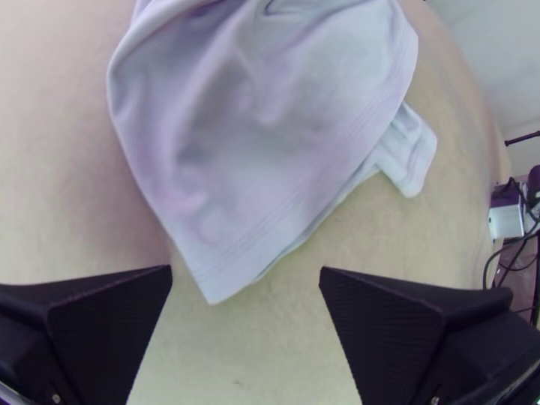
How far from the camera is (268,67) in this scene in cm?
12.7

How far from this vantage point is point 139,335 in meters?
0.072

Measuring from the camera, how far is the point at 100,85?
103 millimetres

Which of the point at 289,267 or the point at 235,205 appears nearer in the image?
the point at 235,205

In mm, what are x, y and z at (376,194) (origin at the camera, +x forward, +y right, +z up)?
(171, 74, 6)

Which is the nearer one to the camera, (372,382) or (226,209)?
(372,382)

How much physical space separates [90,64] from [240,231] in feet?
0.404

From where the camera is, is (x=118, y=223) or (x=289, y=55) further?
(x=289, y=55)

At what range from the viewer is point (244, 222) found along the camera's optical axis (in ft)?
0.388

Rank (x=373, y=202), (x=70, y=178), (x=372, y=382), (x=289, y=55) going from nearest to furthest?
1. (x=372, y=382)
2. (x=70, y=178)
3. (x=289, y=55)
4. (x=373, y=202)

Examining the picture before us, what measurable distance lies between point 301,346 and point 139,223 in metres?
0.112

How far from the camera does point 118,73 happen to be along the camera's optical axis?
0.334ft

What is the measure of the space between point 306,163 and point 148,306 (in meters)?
0.105

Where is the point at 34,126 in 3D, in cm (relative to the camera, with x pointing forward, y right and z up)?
(8.7, -11.9, 4.0)

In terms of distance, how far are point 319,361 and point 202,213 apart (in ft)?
0.387

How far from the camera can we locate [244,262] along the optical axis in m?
0.120

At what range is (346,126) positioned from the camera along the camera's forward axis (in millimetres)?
155

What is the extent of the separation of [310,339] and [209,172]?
11.1cm

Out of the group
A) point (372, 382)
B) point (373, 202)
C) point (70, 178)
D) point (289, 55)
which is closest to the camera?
point (372, 382)

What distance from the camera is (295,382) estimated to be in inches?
5.18

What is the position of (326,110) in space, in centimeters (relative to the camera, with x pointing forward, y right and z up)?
(15.0, 3.5, 5.6)

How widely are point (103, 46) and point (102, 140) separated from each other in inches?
2.40

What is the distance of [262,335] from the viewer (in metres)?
0.127
